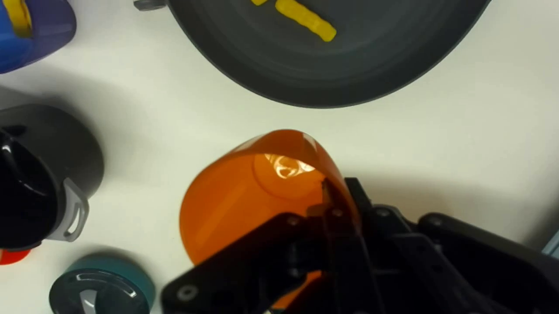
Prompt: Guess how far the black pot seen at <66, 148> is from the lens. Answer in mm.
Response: 276 mm

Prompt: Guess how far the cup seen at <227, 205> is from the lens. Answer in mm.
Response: 187 mm

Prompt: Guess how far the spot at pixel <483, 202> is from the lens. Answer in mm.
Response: 377 mm

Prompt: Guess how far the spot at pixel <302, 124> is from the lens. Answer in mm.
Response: 333 mm

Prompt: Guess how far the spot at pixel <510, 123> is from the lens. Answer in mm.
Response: 340 mm

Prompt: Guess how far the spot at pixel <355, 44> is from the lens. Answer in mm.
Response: 280 mm

